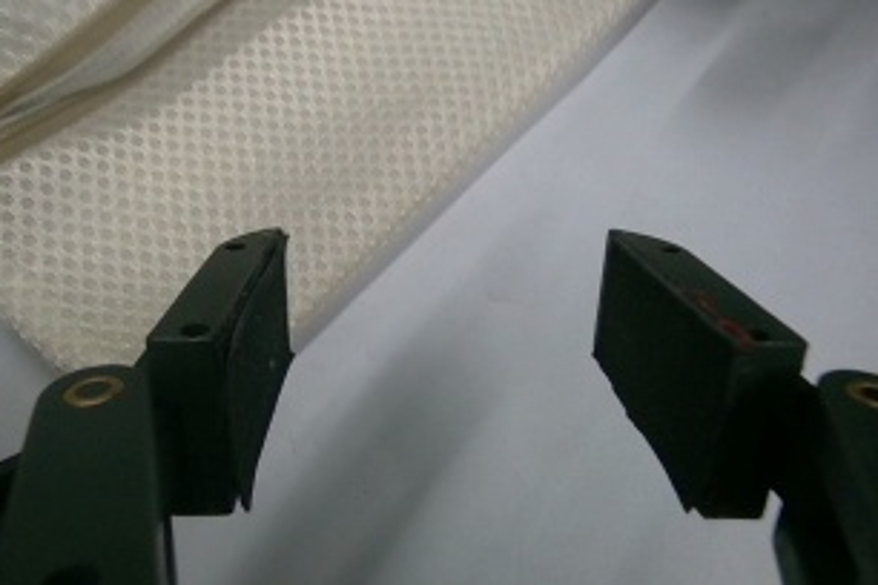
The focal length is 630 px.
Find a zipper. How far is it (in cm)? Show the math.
Location: (78, 75)
Endpoints: (45, 51), (90, 107)
Size in pixels = √((90 − 45)² + (107 − 51)²) = 72 px
Real size ≈ 1.5 cm
Depth = focal length × real size ÷ size in pixels = 630 × 1.5 ÷ 72 = 13.1 cm
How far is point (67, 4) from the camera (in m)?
0.133
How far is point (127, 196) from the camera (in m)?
0.140
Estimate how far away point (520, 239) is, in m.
0.155
